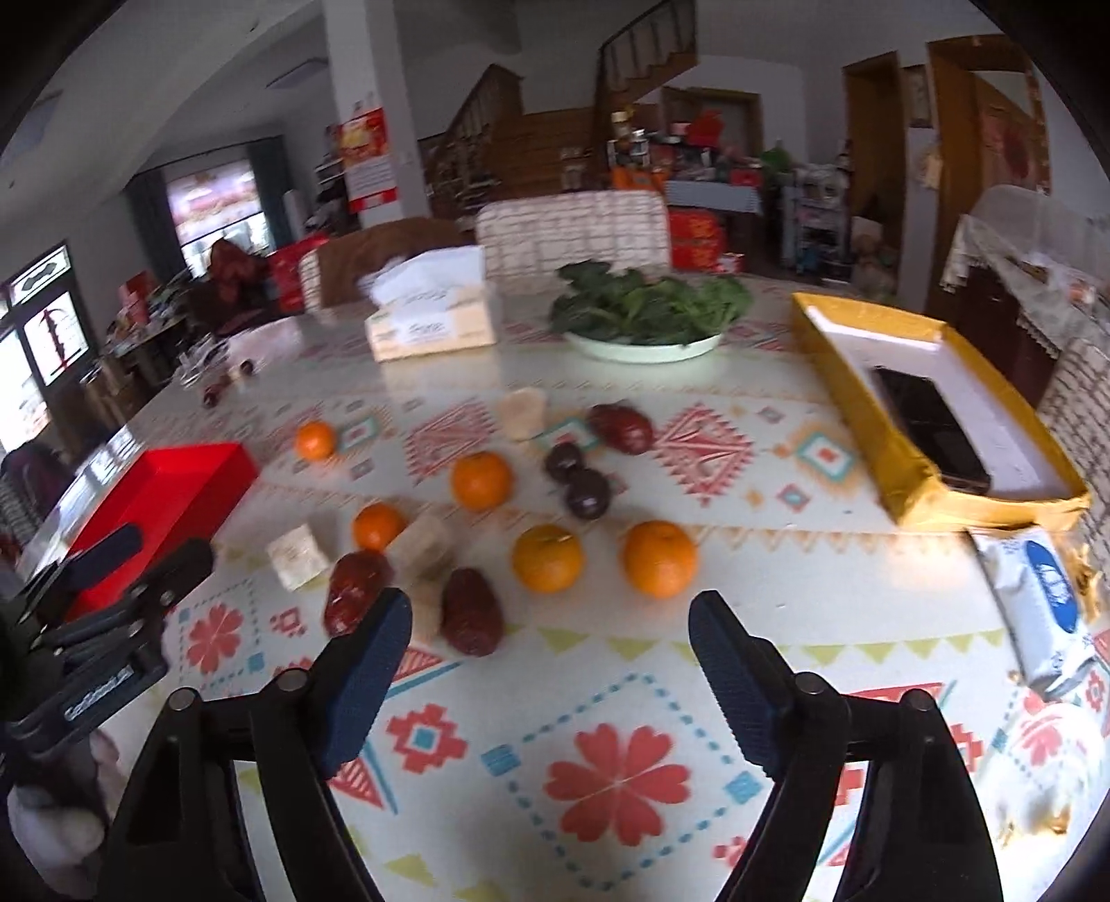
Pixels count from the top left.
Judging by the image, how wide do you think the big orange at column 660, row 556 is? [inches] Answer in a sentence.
In reality, the big orange at column 660, row 556 is 1.3 inches wide.
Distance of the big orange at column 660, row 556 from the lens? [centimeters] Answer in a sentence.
In this image, the depth of the big orange at column 660, row 556 is roughly 17.7 centimeters.
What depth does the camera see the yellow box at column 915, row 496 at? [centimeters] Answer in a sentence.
Seen from the camera, the yellow box at column 915, row 496 lies at a depth of 17.4 centimeters.
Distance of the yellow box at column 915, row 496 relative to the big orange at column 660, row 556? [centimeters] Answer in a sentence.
The big orange at column 660, row 556 and the yellow box at column 915, row 496 sit about 16.1 centimeters from each other.
